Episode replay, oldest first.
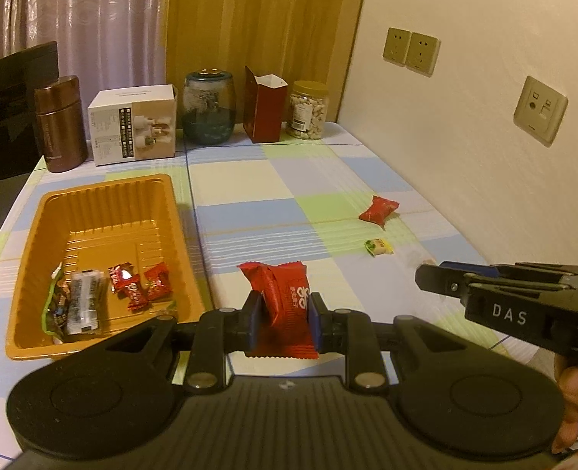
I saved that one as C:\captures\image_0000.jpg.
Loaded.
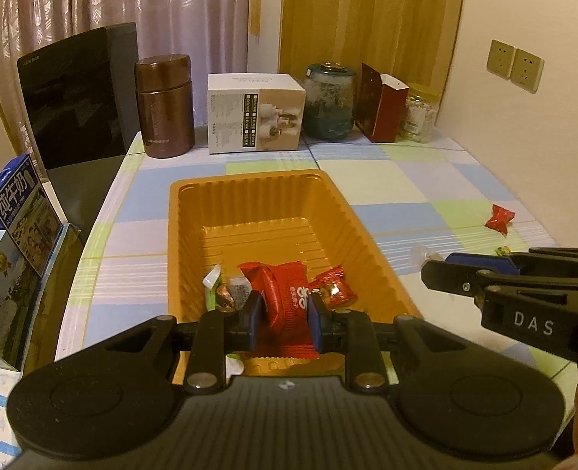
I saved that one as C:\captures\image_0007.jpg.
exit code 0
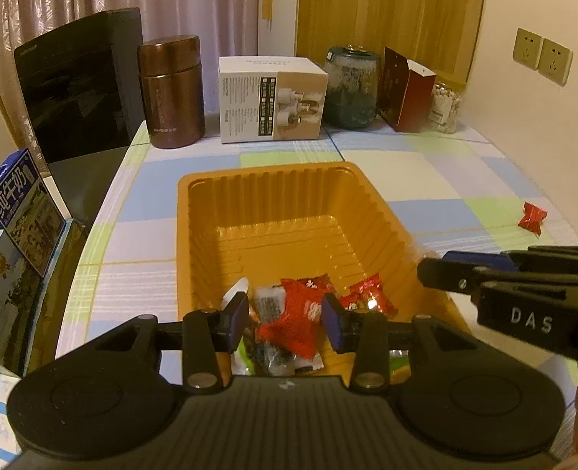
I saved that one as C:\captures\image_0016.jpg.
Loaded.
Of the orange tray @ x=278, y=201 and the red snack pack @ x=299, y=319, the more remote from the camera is the orange tray.
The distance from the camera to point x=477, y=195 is 41.9 centimeters.
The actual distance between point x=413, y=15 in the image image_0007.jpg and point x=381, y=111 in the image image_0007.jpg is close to 31.2 centimeters.
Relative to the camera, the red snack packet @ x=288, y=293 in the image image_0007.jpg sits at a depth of 14.9 centimeters.
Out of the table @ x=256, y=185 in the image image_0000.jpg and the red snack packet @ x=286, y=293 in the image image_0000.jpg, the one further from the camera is the table.
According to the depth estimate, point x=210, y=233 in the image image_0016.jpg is 31.8 centimeters from the camera.
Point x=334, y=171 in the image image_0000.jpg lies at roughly 59.9 centimeters from the camera.
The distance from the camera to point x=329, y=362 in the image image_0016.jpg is 23.0 centimeters.
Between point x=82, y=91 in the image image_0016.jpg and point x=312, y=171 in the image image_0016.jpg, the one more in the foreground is point x=312, y=171 in the image image_0016.jpg.
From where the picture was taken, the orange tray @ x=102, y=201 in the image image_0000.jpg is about 35.7 centimeters away.
